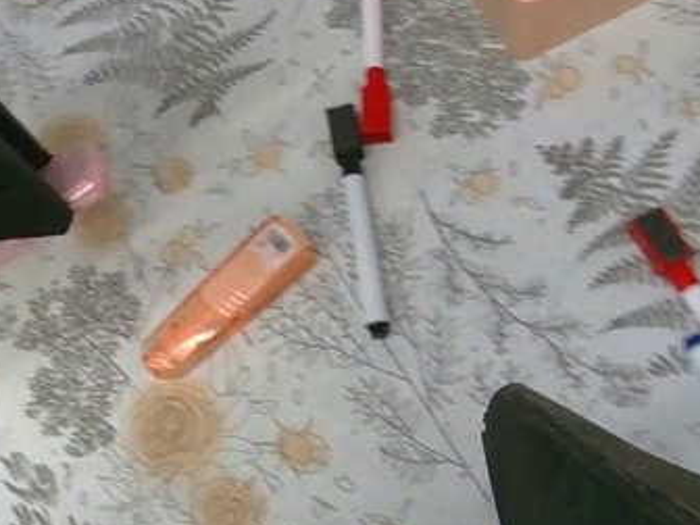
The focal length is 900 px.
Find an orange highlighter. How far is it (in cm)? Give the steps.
Location: (273, 259)
Endpoints: (152, 373), (301, 230)
Size in pixels = √((301 − 152)² + (373 − 230)²) = 207 px
True size ≈ 8.5 cm
Depth = focal length × true size ÷ size in pixels = 900 × 8.5 ÷ 207 = 37.0 cm
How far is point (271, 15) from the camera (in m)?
0.431
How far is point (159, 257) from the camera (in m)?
0.402
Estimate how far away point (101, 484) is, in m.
0.373
